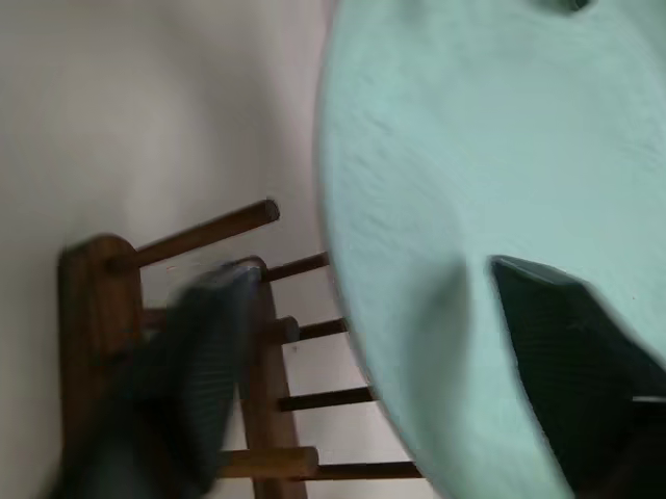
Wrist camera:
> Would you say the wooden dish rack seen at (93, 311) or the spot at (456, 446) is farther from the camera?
Probably the wooden dish rack seen at (93, 311).
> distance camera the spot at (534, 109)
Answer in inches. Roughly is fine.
About 6 inches.
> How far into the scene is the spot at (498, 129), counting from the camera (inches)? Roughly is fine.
That's 5 inches.
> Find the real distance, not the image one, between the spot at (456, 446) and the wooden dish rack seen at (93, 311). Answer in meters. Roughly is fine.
Looks like 0.13 meters.
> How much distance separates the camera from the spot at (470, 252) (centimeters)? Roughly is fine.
It's 12 centimeters away.
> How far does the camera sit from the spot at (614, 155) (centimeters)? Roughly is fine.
About 16 centimeters from the camera.
